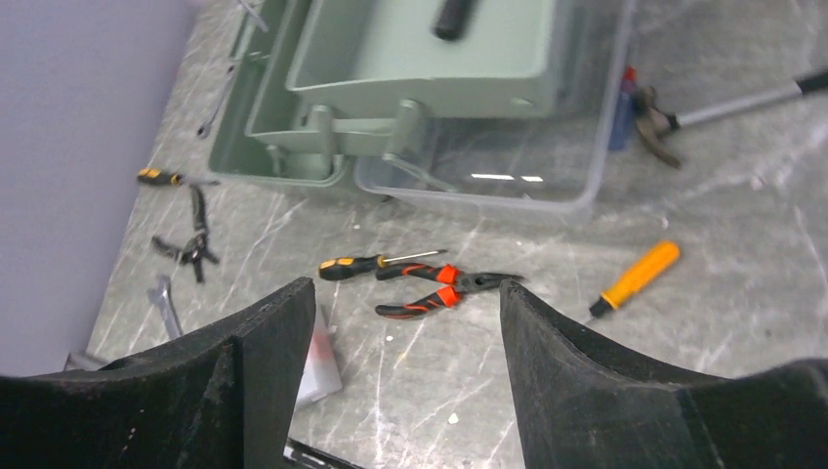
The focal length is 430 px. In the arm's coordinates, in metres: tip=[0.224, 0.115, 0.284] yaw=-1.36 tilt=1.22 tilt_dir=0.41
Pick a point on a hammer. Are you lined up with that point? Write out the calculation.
Hammer: pixel (656, 122)
Where the gripper would land if it went straight down: (560, 334)
Gap right in the picture ≈ 0.103 m
Gap up in the picture ≈ 0.181 m
Picture right, in the arm's axes = (cos(yaw), sin(yaw)) = (cos(-1.36), sin(-1.36)) = (0.209, -0.978)
Picture up, in the arm's axes = (-sin(yaw), cos(yaw)) = (0.978, 0.209)
Move = gap right · picture right + gap up · picture up = 0.103 · (0.209, -0.978) + 0.181 · (0.978, 0.209) = (0.199, -0.063) m
Goal = tip + move = (0.224, 0.115) + (0.199, -0.063) = (0.423, 0.052) m
Distance to move = √(0.199² + (-0.063)²) = 0.209 m
Lined up (within 0.02 m)? 0.209 ≥ 0.02, so no
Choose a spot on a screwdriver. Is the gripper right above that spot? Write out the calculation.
Screwdriver: pixel (337, 269)
Where the gripper would land if it went straight down: (560, 334)
Gap right in the picture ≈ -0.238 m
Gap up in the picture ≈ 0.079 m
Picture right, in the arm's axes = (cos(yaw), sin(yaw)) = (cos(-1.36), sin(-1.36)) = (0.209, -0.978)
Picture up, in the arm's axes = (-sin(yaw), cos(yaw)) = (0.978, 0.209)
Move = gap right · picture right + gap up · picture up = -0.238 · (0.209, -0.978) + 0.079 · (0.978, 0.209) = (0.028, 0.249) m
Goal = tip + move = (0.224, 0.115) + (0.028, 0.249) = (0.252, 0.364) m
Distance to move = √(0.028² + 0.249²) = 0.251 m
Lined up (within 0.02 m)? 0.251 ≥ 0.02, so no
